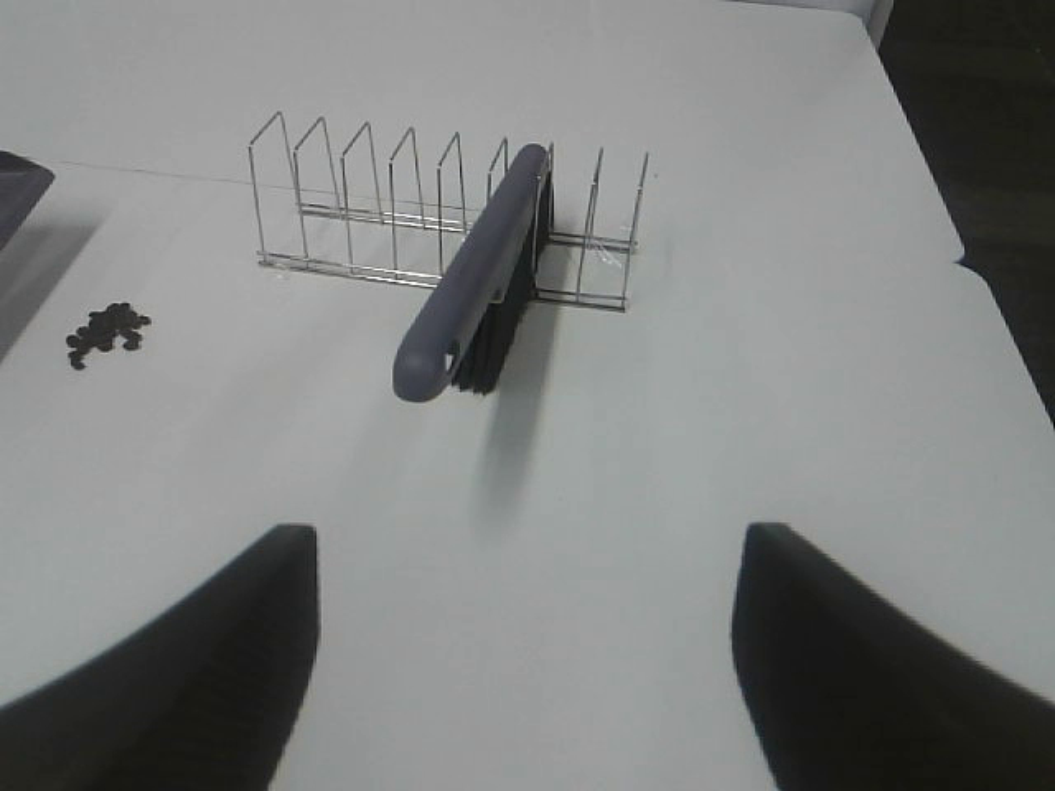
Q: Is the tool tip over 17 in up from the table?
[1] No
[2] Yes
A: 1
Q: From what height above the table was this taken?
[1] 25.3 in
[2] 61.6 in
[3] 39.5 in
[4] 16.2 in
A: 4
